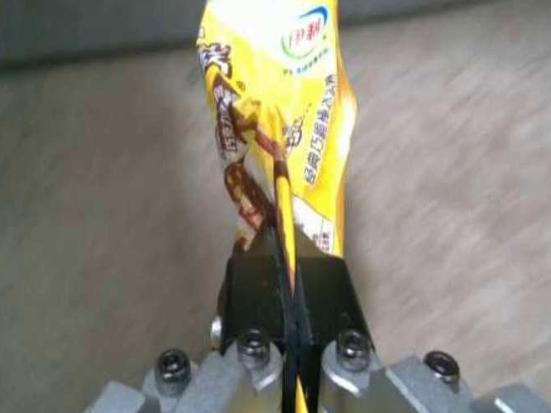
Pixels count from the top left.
- When you look at this photo, can you tell me which of the two, the point at (497,372) or the yellow snack wrapper at (279,110), is positioned farther away from the camera that took it? Use a full sentence.
- Of the two, the point at (497,372) and the yellow snack wrapper at (279,110), the farther is the point at (497,372).
- From where the camera stands, is the point at (406,52) or the point at (256,265) closer? Use a full sentence.
- Between the point at (406,52) and the point at (256,265), the one more in the foreground is the point at (256,265).
- Quick one: depth of the point at (306,239)? Use a full sentence.
- From the viewpoint of this photo, the point at (306,239) is 0.130 m away.
- Estimate the extra distance from the camera to the point at (40,39) compared with the point at (299,118). Use a full sentence.
- In this image, the point at (40,39) is behind the point at (299,118) by roughly 0.125 m.
- i need the depth for the point at (304,198)
Use a full sentence.
- The scene depth at the point at (304,198) is 0.135 m.
